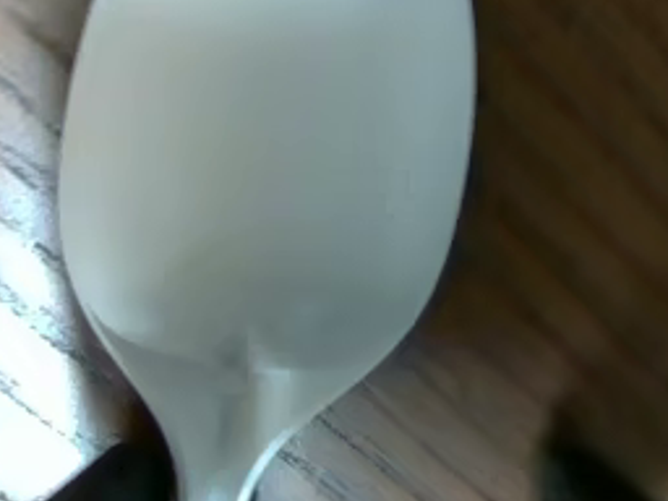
**What is the direct line distance between point [656, 468] and point [270, 136]? Give it in centimeters. Round it. Number only.**
6

**Depth reading at point [353, 298]? Give it in centimeters. Round it. Number only.**
8

**Is the separation between point [361, 116] and the camera under 4 centimeters? Answer yes or no.**
no

**Say which is nearer to the lens: point [429, 460] or point [270, 136].**
point [270, 136]

**Has point [249, 348] got more than 3.9 centimeters of space between it and the camera? Answer yes or no.**
yes

**From where this photo was taken, how far away is point [497, 121]? Give it in centimeters. Round it. Number only.**
8

